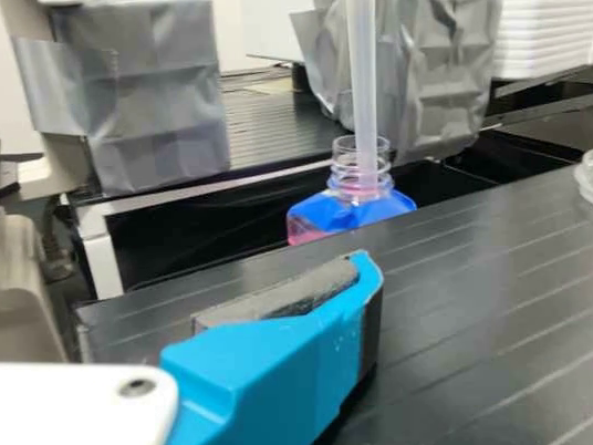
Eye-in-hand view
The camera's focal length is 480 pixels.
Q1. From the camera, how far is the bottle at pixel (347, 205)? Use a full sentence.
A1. From the lens, the bottle at pixel (347, 205) is about 27.9 cm away.

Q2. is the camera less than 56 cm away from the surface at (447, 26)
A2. yes

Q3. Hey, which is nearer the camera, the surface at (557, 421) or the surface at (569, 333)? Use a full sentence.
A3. Weighing the surface at (557, 421) against the surface at (569, 333) for camera distance, the nearer is the surface at (557, 421).

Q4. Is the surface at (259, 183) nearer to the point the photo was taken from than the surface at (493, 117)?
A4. yes

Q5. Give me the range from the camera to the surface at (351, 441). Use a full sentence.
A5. The surface at (351, 441) lies at roughly 13.5 cm from the camera.

